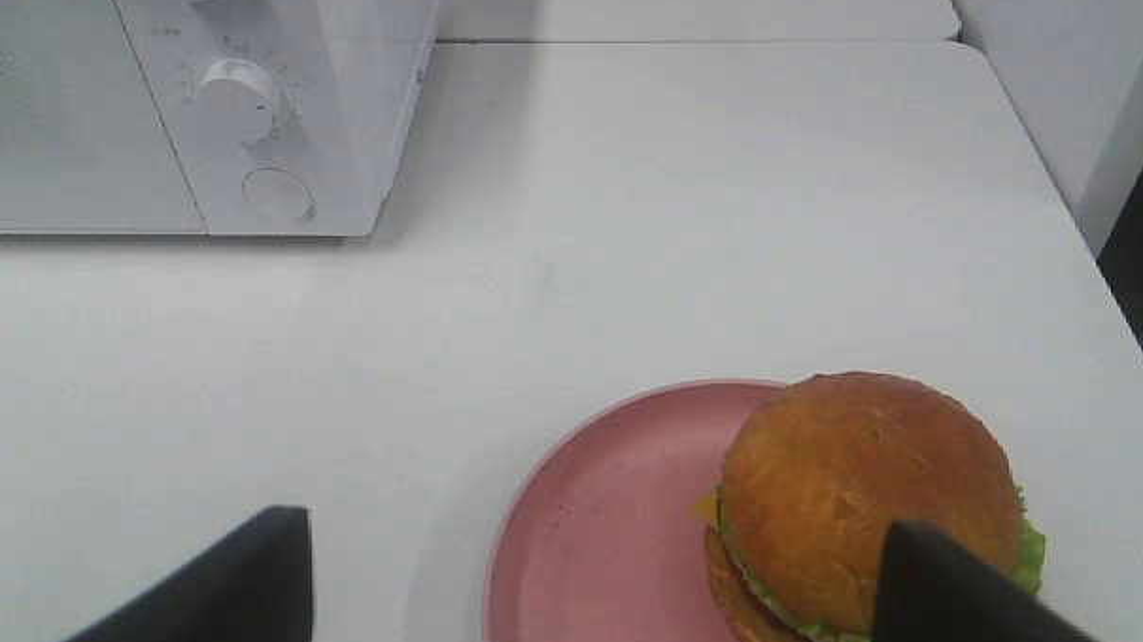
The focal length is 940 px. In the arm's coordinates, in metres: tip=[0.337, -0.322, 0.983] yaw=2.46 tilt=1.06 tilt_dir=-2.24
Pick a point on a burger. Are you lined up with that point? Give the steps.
Burger: at (864, 527)
Where the gripper would land if it went straight down: below the picture
Gap right in the picture ≈ 0.082 m
Gap up in the picture ≈ 0.087 m
Picture right, in the arm's axes = (cos(yaw), sin(yaw)) = (cos(2.46), sin(2.46)) = (-0.777, 0.630)
Picture up, in the arm's axes = (-sin(yaw), cos(yaw)) = (-0.630, -0.777)
Move = gap right · picture right + gap up · picture up = 0.082 · (-0.777, 0.630) + 0.087 · (-0.630, -0.777) = (-0.119, -0.016) m
Target = tip + move = (0.337, -0.322) + (-0.119, -0.016) = (0.218, -0.338) m
Length of the move = √((-0.119)² + (-0.016)²) = 0.120 m
Lined up (within 0.02 m)? 0.120 ≥ 0.02, so no
